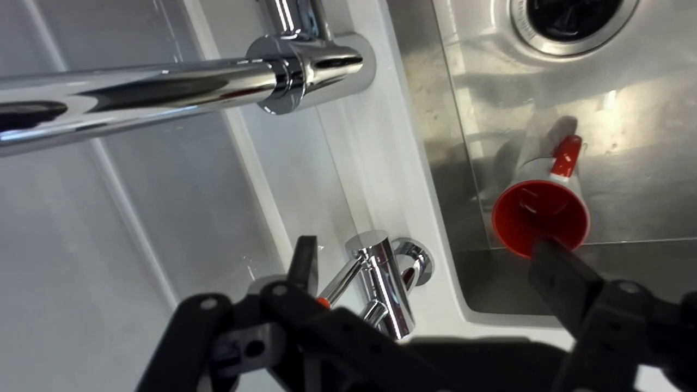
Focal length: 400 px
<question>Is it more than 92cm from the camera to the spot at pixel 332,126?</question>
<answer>Nope</answer>
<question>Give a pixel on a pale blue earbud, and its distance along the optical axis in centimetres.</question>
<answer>I can't tell, because I don't see any pale blue earbud.</answer>
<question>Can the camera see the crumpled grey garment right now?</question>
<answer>Nope</answer>
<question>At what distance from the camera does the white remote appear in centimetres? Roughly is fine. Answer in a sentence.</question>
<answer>I can't find the white remote in this picture.</answer>
